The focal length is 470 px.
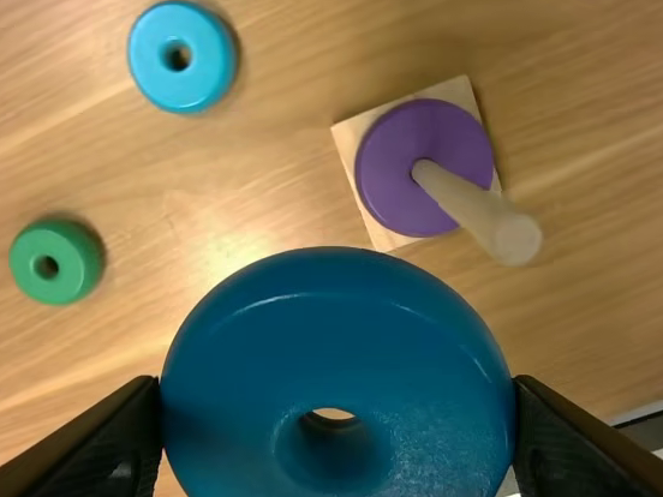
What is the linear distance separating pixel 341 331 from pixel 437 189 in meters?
0.130

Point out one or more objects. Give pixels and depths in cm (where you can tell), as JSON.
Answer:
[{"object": "dark blue ring", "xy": [335, 376]}, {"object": "peg", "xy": [479, 211], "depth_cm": 13.7}, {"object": "purple ring", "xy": [424, 166]}]

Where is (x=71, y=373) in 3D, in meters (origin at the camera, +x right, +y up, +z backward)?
(-0.193, -0.093, -0.344)

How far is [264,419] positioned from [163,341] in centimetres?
27.6

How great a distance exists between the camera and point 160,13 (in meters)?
0.261

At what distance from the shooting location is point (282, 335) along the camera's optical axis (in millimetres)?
78

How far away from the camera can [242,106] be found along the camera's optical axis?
0.291 meters

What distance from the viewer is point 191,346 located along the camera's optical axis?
0.081 meters

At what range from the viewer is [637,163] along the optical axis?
294 millimetres

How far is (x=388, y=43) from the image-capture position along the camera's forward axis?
280 millimetres

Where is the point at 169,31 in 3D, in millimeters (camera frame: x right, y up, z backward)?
(-92, 123, -263)

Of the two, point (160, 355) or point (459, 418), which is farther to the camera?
point (160, 355)

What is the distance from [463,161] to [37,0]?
10.63 inches

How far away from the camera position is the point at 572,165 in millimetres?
295

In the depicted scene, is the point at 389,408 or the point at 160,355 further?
the point at 160,355

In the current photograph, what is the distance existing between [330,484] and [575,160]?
0.276 metres

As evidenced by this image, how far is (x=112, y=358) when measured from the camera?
0.340 meters

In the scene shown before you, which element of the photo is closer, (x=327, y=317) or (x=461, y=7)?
(x=327, y=317)
